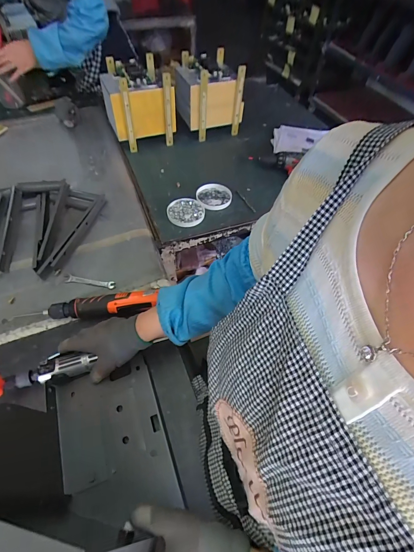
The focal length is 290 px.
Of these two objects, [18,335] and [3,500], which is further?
[18,335]

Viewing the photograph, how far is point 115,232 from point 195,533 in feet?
2.112

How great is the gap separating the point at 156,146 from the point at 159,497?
1.091 meters

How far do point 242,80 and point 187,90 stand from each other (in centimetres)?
24.4

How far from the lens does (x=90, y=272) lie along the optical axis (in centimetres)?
67.2

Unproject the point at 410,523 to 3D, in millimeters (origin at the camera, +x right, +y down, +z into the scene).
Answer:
(105, 127, 149)

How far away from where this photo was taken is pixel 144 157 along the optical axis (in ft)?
3.463

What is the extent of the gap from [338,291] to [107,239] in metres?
0.649

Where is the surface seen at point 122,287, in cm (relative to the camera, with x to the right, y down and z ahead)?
(-19.5, 2.7, 66.5)

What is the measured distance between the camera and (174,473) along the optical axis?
1.445 ft

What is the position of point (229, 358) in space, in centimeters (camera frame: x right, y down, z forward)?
(2.1, 8.0, 27.9)

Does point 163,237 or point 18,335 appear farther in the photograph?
point 163,237

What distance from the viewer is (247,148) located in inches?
44.52

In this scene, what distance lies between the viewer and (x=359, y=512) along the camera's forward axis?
17.0 cm

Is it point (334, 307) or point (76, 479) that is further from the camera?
point (76, 479)

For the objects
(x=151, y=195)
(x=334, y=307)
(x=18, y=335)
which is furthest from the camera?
(x=151, y=195)

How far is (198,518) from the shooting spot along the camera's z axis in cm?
30.8

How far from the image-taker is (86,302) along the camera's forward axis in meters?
0.591

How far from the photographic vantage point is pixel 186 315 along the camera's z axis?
1.534 ft

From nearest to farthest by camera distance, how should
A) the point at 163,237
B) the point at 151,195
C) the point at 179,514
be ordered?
the point at 179,514
the point at 163,237
the point at 151,195

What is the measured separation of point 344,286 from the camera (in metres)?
0.204

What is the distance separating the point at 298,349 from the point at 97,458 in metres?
0.412

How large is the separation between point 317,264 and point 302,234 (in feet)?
0.085
